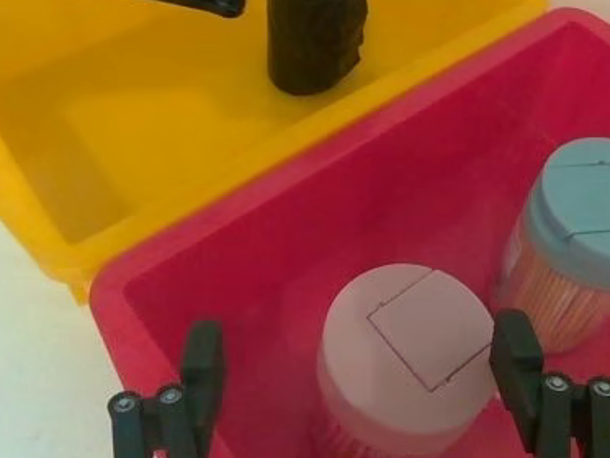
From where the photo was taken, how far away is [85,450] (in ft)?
0.825

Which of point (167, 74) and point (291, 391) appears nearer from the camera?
point (291, 391)

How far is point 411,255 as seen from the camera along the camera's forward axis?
28.7 centimetres

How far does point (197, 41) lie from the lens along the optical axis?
0.358 meters

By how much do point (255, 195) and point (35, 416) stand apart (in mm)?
127

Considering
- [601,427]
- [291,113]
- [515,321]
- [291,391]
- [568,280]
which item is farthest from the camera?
[291,113]

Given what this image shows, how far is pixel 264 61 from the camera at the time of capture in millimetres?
351

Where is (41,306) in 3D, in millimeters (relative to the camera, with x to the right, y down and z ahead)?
(-110, 32, 276)

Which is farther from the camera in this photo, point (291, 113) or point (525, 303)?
point (291, 113)

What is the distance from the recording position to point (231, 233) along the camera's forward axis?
221 mm

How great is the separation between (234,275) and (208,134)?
108 mm

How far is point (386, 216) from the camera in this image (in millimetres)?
292

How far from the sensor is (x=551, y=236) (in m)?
0.207

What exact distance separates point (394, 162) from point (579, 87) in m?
0.104

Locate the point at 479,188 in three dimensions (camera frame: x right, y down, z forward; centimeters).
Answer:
(8.4, -1.9, 30.5)

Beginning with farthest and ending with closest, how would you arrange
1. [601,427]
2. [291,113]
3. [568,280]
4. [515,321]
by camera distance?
[291,113] → [568,280] → [515,321] → [601,427]

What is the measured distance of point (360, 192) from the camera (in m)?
0.260

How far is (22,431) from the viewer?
255 millimetres

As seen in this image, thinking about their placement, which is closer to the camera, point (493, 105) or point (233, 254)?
point (233, 254)

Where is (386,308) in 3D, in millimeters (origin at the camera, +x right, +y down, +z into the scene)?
(23, 22, 183)

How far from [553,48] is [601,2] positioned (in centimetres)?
7.5

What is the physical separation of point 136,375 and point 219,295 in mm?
63

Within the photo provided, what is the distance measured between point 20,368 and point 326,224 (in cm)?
13.6
